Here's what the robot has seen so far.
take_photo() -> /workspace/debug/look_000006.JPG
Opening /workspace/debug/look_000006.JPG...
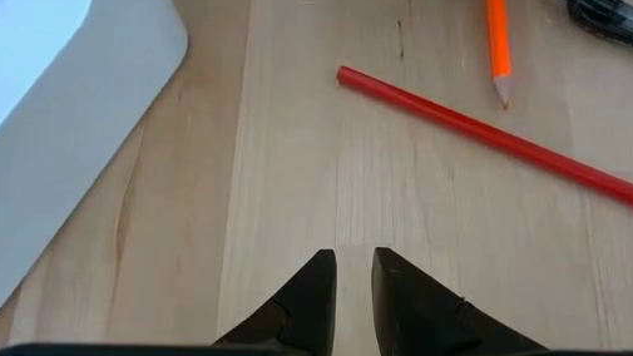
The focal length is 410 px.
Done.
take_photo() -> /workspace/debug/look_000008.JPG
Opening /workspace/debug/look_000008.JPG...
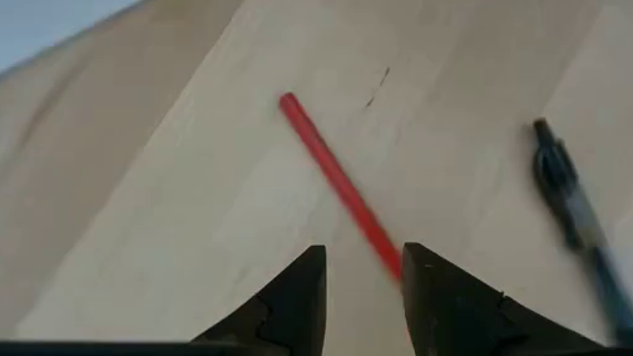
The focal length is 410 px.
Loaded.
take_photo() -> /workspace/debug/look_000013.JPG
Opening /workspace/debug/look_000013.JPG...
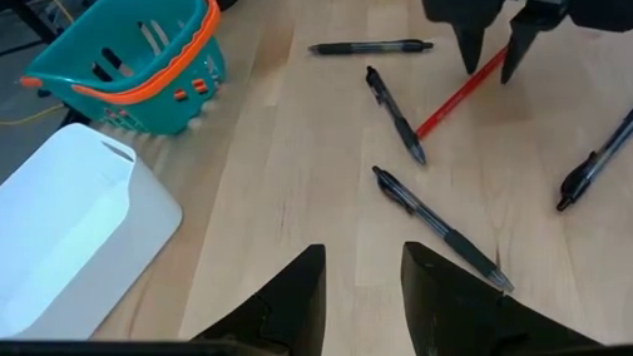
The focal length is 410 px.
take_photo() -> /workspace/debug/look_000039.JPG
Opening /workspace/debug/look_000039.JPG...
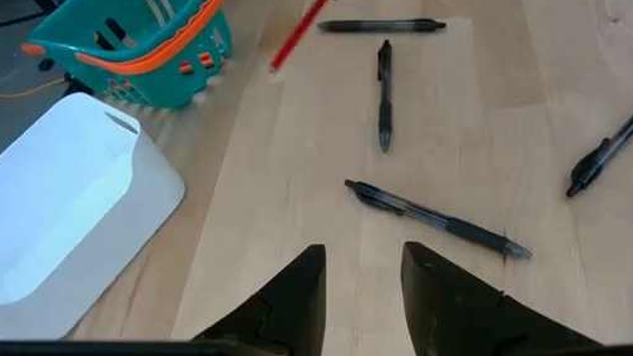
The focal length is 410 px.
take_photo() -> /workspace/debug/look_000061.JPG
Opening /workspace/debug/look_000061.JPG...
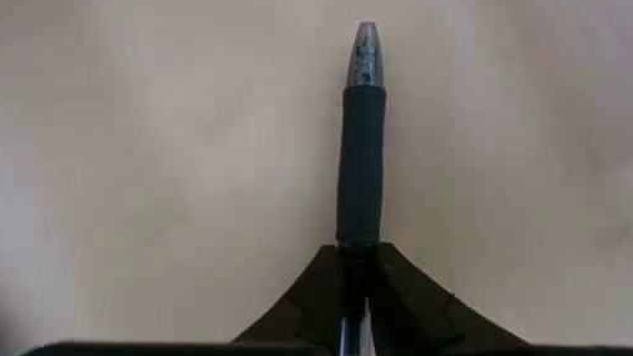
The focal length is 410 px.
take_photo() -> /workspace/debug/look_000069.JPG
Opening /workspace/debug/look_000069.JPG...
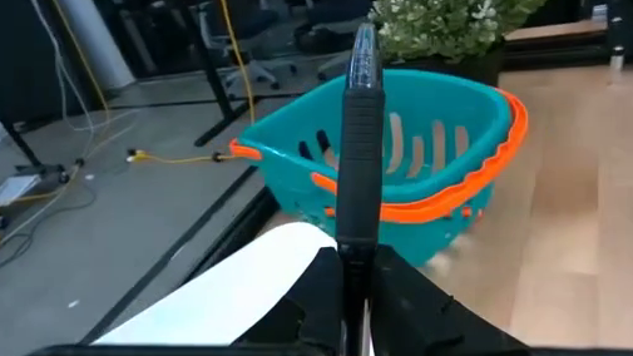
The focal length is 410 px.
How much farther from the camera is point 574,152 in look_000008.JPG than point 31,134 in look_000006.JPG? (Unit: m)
0.026 m
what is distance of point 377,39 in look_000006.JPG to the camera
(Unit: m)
Approximately 0.191 m
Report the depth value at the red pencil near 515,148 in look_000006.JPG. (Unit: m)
Approximately 0.160 m
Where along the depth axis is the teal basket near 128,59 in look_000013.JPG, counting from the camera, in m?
Approximately 0.583 m
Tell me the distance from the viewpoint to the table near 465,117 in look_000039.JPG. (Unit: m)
Approximately 0.335 m
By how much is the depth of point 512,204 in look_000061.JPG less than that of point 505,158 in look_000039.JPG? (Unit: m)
0.197 m
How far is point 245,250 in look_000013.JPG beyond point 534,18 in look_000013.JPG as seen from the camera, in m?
Approximately 0.057 m
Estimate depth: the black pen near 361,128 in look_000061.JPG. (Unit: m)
Approximately 0.099 m
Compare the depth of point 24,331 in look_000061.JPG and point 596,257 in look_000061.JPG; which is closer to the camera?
Point 596,257 in look_000061.JPG
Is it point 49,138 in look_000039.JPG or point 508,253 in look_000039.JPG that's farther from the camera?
Point 49,138 in look_000039.JPG
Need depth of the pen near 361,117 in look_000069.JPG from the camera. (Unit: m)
Approximately 0.100 m
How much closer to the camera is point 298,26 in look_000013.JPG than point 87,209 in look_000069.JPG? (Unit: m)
2.196 m
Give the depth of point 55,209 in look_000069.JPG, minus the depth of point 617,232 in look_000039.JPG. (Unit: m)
2.605 m
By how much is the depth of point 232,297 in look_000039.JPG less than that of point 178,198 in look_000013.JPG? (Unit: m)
0.100 m
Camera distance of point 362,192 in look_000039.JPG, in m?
Approximately 0.318 m
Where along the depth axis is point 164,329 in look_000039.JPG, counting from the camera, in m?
Approximately 0.307 m
